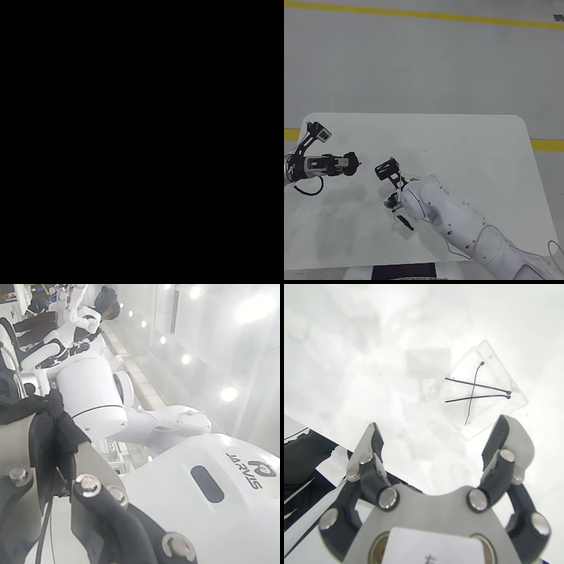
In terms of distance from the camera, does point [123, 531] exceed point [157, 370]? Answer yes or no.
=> no
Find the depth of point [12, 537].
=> 76 millimeters
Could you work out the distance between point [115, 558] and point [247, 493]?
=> 369 millimeters
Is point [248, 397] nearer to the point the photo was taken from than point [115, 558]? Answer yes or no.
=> no
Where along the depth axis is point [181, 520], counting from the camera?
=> 409 millimeters
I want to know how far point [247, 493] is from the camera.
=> 409 millimeters
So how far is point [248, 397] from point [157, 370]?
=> 2155 millimeters
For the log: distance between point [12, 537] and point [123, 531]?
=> 38 millimeters
